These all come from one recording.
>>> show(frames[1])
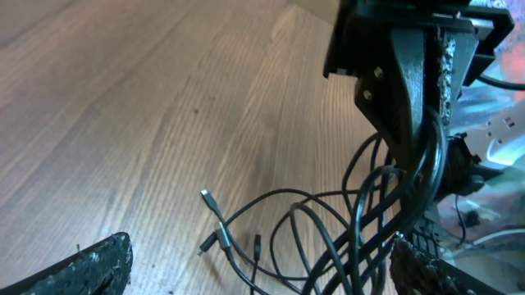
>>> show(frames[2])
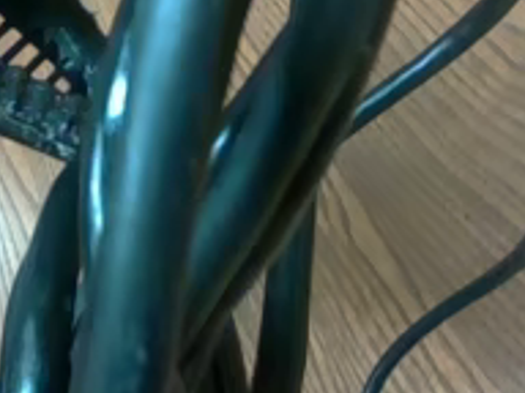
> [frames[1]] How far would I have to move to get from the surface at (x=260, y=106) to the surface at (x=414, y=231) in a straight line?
The surface at (x=414, y=231) lies at a distance from the surface at (x=260, y=106) of about 14.7in.
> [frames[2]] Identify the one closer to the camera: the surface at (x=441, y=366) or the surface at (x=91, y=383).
Between the surface at (x=441, y=366) and the surface at (x=91, y=383), the one that comes first in depth is the surface at (x=91, y=383).
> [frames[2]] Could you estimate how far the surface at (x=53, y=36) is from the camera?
Along the camera's viewing axis, the surface at (x=53, y=36) is 7.2in out.
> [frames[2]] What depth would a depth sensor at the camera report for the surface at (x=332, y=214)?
From where the picture was taken, the surface at (x=332, y=214) is about 18.0in away.
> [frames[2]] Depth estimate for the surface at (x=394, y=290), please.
The distance from the camera to the surface at (x=394, y=290) is 16.7in.
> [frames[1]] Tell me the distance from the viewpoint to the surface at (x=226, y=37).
Relative to the camera, the surface at (x=226, y=37) sits at a depth of 24.7in.
